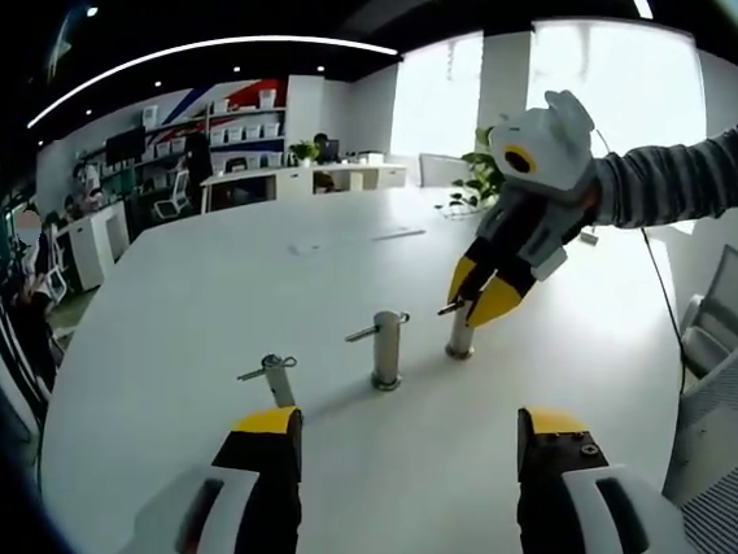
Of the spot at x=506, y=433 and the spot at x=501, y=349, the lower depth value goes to the spot at x=506, y=433.
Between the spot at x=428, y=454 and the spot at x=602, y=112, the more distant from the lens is the spot at x=602, y=112.
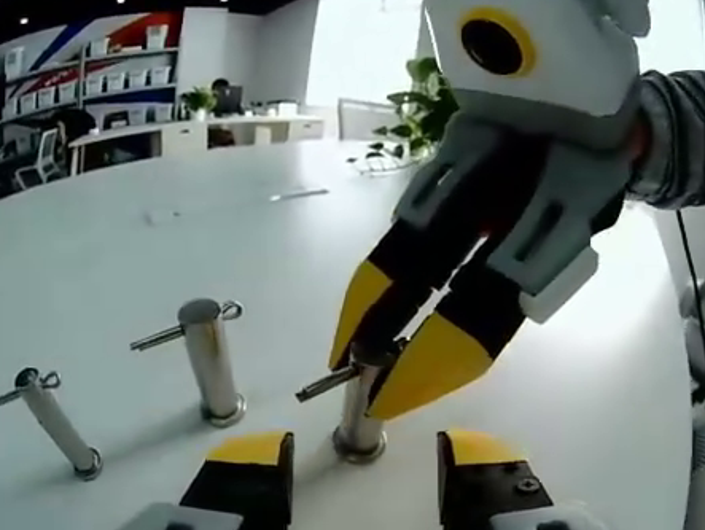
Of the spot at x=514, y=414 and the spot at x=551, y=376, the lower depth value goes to the spot at x=514, y=414.
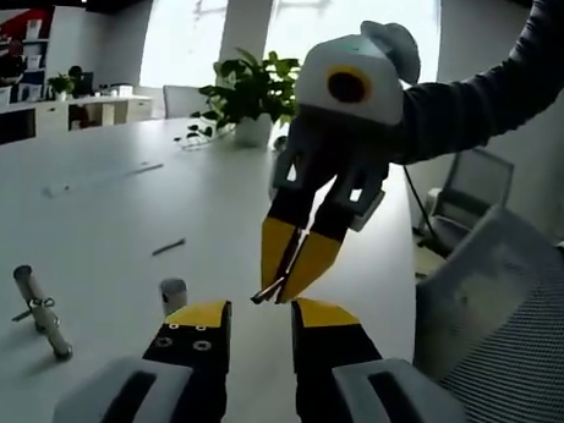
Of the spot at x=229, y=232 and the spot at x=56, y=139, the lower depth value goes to the spot at x=229, y=232.
